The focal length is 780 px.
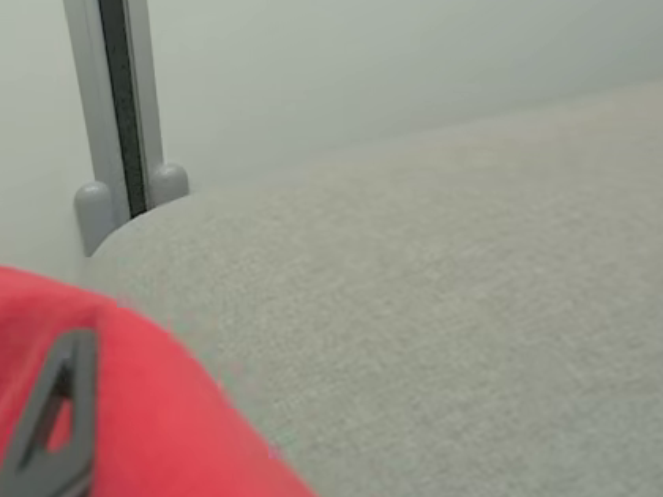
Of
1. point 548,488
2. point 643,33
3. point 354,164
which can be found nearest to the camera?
point 548,488

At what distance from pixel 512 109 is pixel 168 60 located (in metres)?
0.414

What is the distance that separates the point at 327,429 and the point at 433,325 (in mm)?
74

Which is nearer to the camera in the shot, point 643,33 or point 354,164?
point 354,164

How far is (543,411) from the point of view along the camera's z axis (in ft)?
1.015

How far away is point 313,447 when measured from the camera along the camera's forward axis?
0.988ft

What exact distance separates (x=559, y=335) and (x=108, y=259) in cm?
25.9

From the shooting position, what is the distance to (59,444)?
7.5 cm

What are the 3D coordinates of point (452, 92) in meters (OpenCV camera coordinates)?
(0.123, -0.167, 0.916)

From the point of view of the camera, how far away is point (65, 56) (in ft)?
2.259

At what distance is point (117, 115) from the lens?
29.75 inches

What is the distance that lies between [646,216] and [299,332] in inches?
7.18

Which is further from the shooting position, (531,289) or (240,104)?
(240,104)

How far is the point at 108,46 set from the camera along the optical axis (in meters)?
0.714

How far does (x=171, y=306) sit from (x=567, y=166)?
23.6cm

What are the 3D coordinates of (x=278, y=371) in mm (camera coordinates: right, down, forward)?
(-23, 53, 338)

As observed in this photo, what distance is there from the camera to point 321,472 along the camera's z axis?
290 millimetres

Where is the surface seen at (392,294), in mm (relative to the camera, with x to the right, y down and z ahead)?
(26, 21, 376)

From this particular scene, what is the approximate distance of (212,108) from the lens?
0.787 metres

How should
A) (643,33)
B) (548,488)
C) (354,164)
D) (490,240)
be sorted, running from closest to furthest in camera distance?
(548,488) < (490,240) < (354,164) < (643,33)

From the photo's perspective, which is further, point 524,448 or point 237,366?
point 237,366

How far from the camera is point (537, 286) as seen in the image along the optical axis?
0.375m

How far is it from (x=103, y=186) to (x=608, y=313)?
536 mm
